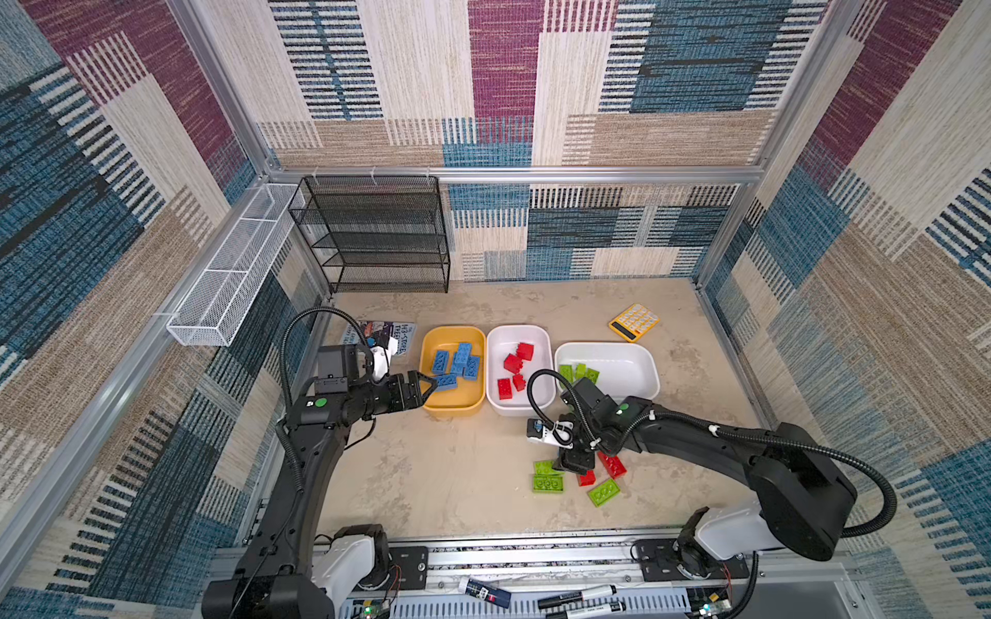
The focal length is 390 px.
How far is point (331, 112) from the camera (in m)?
0.861
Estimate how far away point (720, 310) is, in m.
1.199
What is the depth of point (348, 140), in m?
0.912
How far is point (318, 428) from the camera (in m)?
0.517
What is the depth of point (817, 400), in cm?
82.7
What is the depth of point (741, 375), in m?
1.078
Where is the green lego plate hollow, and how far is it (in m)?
(541, 484), 0.831 m
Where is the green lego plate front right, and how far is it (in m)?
(605, 491), 0.829 m
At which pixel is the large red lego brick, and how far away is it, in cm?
(514, 364), 101.7 cm
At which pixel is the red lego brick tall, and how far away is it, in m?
(525, 351), 1.039 m
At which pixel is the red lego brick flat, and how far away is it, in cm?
(507, 387), 97.5 cm
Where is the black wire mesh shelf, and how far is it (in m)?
(369, 234), 1.120 m
